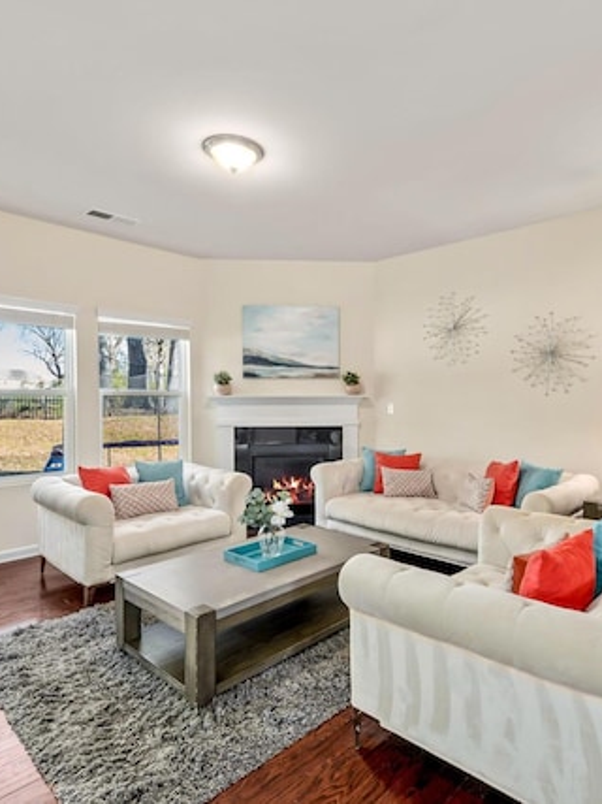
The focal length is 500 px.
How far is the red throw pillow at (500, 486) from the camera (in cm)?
376.8
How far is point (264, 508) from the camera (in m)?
2.744
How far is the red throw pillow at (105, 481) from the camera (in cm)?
362.7
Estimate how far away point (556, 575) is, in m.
1.629
